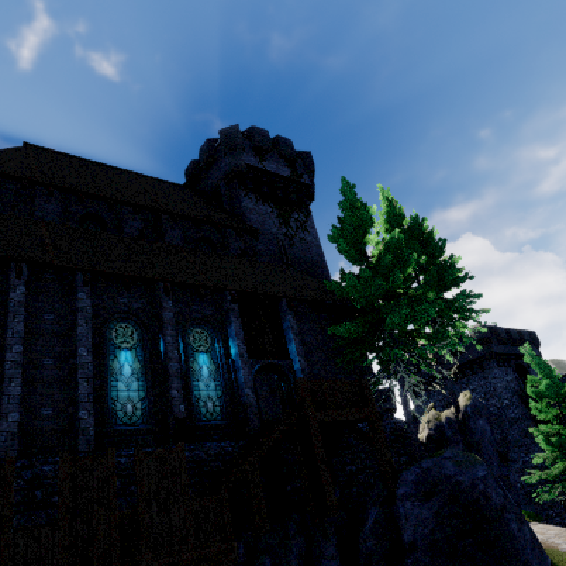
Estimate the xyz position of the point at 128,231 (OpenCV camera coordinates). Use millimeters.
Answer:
(-7365, -2480, 20858)

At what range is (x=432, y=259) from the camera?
2477cm

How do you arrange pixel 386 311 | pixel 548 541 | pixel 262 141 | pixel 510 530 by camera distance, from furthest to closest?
1. pixel 262 141
2. pixel 548 541
3. pixel 386 311
4. pixel 510 530

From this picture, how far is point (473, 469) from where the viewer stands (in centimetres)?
1501

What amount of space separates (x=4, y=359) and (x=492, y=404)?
42663 millimetres

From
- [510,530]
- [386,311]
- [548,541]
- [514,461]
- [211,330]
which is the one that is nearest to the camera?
[510,530]

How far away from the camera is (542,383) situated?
93.5ft

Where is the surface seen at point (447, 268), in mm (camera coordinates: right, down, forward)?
(8093, -782, 23239)

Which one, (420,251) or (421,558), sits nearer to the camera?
(421,558)

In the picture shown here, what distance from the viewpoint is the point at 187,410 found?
50.2 ft

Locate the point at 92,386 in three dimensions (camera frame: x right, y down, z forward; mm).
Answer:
(-5799, 3112, 13234)

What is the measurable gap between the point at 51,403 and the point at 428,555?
39.5 ft

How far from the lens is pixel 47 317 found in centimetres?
1378

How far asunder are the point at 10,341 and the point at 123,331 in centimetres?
368

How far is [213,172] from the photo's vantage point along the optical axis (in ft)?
99.3

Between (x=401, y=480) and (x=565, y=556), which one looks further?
(x=565, y=556)

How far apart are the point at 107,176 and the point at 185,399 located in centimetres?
1455

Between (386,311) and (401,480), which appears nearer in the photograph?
(401,480)

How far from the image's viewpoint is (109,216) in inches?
820

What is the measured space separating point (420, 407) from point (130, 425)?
41267 mm

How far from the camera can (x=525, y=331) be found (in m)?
49.9

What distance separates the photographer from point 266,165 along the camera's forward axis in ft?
98.4

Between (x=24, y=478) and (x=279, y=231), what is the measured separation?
796 inches
